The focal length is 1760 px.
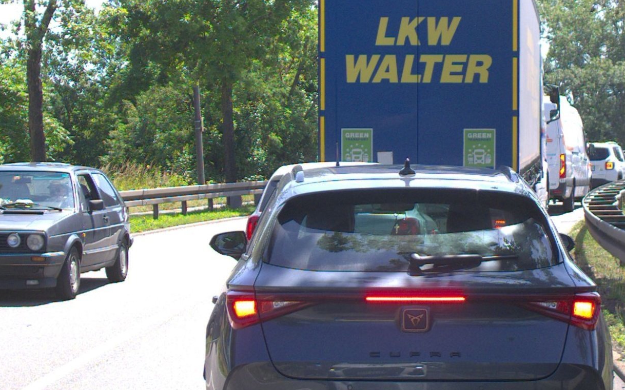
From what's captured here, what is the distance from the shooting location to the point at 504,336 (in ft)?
22.0

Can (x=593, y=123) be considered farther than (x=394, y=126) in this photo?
Yes

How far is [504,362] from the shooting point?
22.0 feet

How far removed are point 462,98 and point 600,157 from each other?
23.6 m

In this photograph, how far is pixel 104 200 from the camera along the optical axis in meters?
19.6

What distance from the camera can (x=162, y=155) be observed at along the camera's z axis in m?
59.1

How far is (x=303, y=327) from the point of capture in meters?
6.75

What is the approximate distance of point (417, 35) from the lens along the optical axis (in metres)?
22.3

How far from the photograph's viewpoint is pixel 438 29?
22207mm

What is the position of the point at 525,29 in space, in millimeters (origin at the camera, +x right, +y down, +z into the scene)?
(2657, -2051, 21991)

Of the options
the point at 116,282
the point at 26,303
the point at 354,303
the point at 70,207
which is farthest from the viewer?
the point at 116,282

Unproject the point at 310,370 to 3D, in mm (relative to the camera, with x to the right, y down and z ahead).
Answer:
(-7, 670, 6763)

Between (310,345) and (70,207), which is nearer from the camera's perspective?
(310,345)

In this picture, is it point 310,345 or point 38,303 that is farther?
point 38,303

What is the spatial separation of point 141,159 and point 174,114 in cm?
185

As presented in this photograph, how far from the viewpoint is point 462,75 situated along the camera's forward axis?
22.2 m

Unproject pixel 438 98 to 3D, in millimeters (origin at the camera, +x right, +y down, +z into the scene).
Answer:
(1596, -1214, 22214)

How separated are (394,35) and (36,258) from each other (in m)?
6.40

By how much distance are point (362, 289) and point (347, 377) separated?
371 mm

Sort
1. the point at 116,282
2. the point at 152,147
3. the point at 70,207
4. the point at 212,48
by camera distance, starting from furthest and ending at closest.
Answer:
the point at 152,147 > the point at 212,48 > the point at 116,282 > the point at 70,207

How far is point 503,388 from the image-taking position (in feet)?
22.0

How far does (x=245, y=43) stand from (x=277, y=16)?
158cm

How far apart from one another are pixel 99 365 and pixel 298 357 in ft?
20.3
